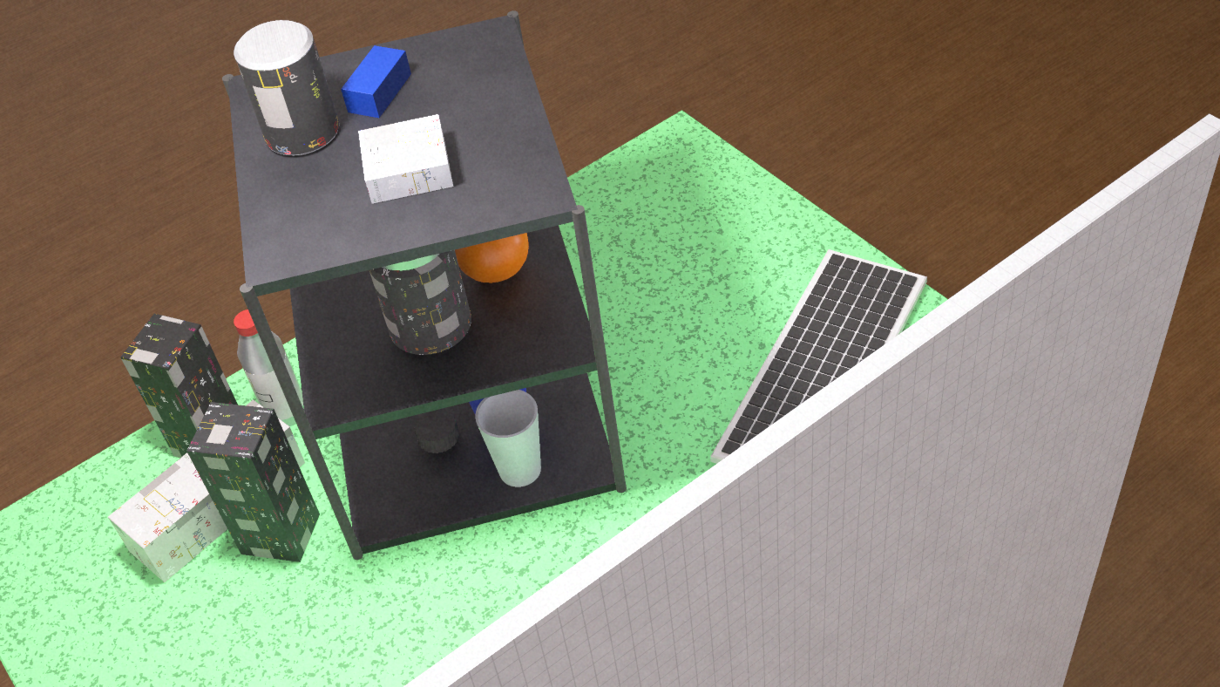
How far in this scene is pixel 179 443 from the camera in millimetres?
1655

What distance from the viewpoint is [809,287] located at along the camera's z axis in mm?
1751

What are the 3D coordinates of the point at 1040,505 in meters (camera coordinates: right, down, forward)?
(0.466, 0.175, 1.522)

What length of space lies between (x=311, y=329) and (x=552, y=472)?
1.037 ft

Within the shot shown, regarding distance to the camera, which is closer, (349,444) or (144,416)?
(349,444)

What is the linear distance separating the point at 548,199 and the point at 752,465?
357mm

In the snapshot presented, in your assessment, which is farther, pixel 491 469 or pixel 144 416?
pixel 144 416

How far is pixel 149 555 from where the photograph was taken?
1528 millimetres

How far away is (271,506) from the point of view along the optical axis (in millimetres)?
1487

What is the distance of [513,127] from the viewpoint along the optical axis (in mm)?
1358

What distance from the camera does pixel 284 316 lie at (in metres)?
3.153

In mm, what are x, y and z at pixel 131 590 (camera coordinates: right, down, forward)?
(-532, 274, 1565)

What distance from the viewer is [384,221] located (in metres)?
1.287

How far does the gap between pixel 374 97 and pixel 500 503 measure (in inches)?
18.89

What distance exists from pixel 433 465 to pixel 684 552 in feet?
2.016

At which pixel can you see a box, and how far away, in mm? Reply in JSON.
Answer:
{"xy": [404, 159], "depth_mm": 1297}

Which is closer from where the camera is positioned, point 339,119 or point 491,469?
point 339,119

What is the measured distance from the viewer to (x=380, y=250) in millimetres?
1261
